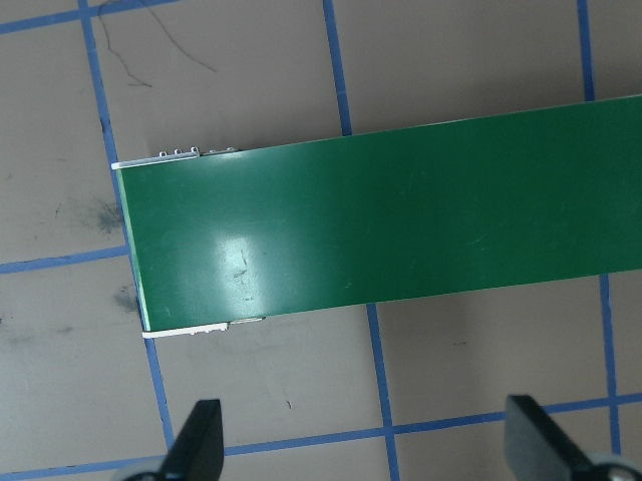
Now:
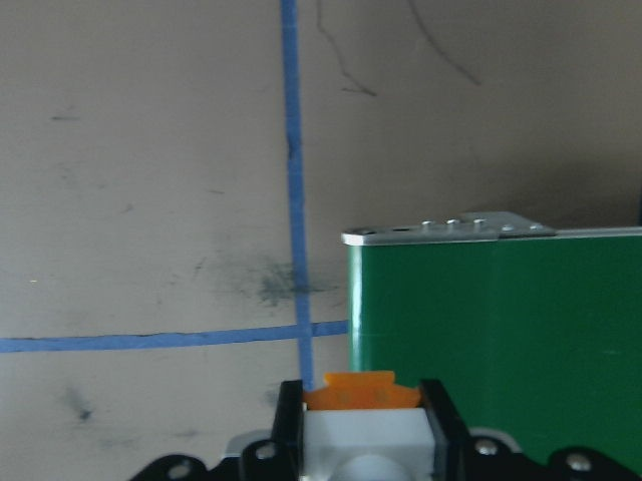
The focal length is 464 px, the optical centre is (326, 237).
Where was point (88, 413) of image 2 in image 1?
[0, 320]
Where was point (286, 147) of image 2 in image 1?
[101, 126]
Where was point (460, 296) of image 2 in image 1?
[185, 195]
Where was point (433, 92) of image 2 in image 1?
[188, 79]
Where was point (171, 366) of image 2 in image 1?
[48, 281]
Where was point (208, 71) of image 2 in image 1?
[47, 85]
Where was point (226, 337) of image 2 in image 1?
[81, 257]
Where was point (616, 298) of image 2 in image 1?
[286, 187]
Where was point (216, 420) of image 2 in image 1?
[82, 318]
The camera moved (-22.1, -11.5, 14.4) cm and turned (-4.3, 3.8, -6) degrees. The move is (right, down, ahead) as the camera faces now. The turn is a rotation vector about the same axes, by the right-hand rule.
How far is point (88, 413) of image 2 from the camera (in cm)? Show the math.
Same point in image 1: (0, 320)
Lens distortion: small
Corrected for the turn = (0, 320) rotated by (4.3, -3.8, 6) degrees = (-51, 250)
Shift in y = 250 - 413 = -163 px
Pixels from centre = 250 - 237 = 13 px
Depth = (focal length · move down - pixels from centre · move ahead) / shift = (464 · (-11.5) - 13 · 14.4) / (-163) = (-5336 - 187.2) / (-163) = -5523.2 / (-163) = 33.9 cm
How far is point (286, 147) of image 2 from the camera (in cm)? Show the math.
Same point in image 1: (101, 126)
Lens distortion: small
Corrected for the turn = (101, 126) rotated by (4.3, -3.8, 6) degrees = (71, 58)
Shift in x = 71 - 286 = -215 px
Pixels from centre = 71 - 326 = -255 px
Depth = (focal length · move right - pixels from centre · move ahead) / shift = (464 · (-22.1) - (-255) · 14.4) / (-215) = (-10254.4 - (-3672)) / (-215) = -6582.4 / (-215) = 30.6 cm
